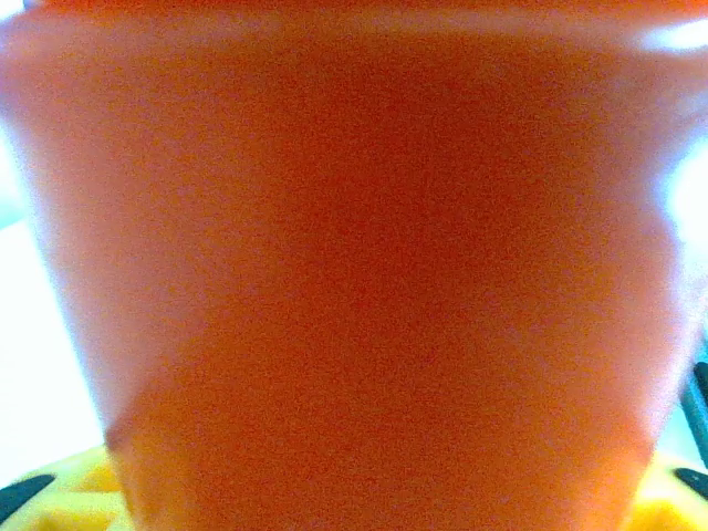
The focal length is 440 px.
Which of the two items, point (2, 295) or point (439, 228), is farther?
point (2, 295)

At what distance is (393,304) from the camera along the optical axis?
48mm

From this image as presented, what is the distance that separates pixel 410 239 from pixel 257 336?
0.02 m

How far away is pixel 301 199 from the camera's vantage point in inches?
1.83

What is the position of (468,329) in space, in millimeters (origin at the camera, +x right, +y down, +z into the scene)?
(13, 7, 49)

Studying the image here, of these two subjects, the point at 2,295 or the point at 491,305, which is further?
the point at 2,295

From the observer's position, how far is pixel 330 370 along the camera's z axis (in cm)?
4.9

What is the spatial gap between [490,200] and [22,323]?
0.43m

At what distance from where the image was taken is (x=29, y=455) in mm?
278

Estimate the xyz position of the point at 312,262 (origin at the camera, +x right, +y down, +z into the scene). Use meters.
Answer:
(-0.005, 0.000, 0.047)

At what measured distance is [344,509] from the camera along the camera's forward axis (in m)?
0.05

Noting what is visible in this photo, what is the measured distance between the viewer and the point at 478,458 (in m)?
0.05

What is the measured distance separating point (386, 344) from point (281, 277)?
0.01 m

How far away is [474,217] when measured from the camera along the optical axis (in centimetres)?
4.7

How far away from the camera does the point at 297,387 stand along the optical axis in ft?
0.16

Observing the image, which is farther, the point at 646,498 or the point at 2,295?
the point at 2,295

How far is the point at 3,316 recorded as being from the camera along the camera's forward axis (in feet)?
1.19

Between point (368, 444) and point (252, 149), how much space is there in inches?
1.40

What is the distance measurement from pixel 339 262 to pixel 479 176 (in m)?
0.02

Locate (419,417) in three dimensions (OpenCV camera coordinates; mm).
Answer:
(8, 18, 50)

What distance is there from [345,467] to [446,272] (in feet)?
0.08
